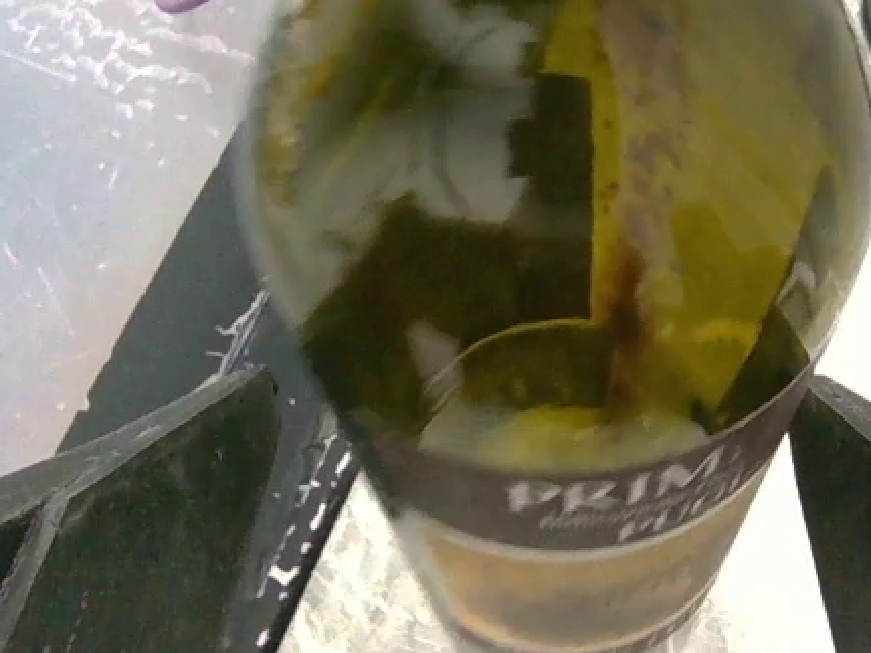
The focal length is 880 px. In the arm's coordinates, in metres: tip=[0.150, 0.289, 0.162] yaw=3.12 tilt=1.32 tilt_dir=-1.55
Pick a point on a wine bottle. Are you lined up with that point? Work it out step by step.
Wine bottle: pixel (560, 164)
Going straight down, the gripper lands at: (527, 397)
Gap right in the image: about 0.019 m
Gap up in the image: about -0.003 m
Image right, in the arm's axes = (cos(yaw), sin(yaw)) = (cos(3.12), sin(3.12)) = (-1.000, 0.022)
Image up, in the arm's axes = (-sin(yaw), cos(yaw)) = (-0.022, -1.000)
Move = gap right * image right + gap up * image up = 0.019 * (-1.000, 0.022) + (-0.003) * (-0.022, -1.000) = (-0.019, 0.003) m
Goal = tip + move = (0.150, 0.289) + (-0.019, 0.003) = (0.131, 0.292) m
Distance to move = sqrt((-0.019)^2 + 0.003^2) = 0.019 m
Lined up (within 0.02 m)? 0.019 < 0.02, so yes
